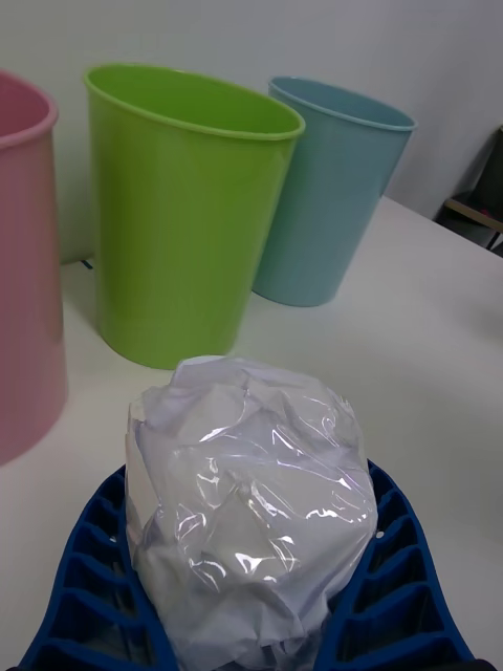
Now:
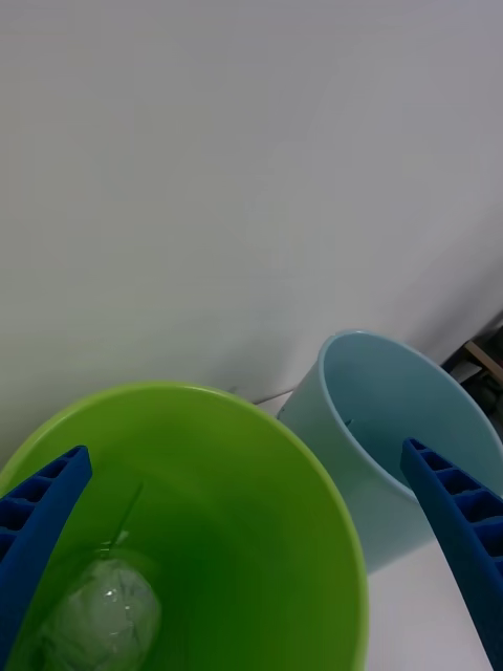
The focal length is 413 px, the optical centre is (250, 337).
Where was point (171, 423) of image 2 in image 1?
[175, 105]
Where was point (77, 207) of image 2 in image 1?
out of view
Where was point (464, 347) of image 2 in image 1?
[445, 205]
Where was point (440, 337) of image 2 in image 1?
[412, 180]
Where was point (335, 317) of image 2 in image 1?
hidden
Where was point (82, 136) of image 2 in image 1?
out of view
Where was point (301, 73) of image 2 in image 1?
out of view
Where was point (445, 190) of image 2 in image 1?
out of view
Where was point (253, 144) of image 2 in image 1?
out of view
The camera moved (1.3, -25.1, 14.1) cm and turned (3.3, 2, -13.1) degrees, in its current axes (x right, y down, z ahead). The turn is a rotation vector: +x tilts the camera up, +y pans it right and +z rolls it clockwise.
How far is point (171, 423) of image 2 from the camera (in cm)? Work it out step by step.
In image 1: (175, 105)
Lens distortion: small
Corrected for the turn = (175, 105) rotated by (-3.3, -2, 13.1) degrees = (213, 122)
Shift in y = 122 - 423 = -301 px
Pixels from centre = 122 - 337 = -215 px
Depth = (focal length · move down - pixels from centre · move ahead) / shift = (413 · (-25.1) - (-215) · 14.1) / (-301) = (-10366.3 - (-3031.5)) / (-301) = -7334.8 / (-301) = 24.4 cm
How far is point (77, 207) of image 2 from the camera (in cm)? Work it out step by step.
In image 1: out of view, so can't triangulate
Estimated depth ≈ 21.0 cm
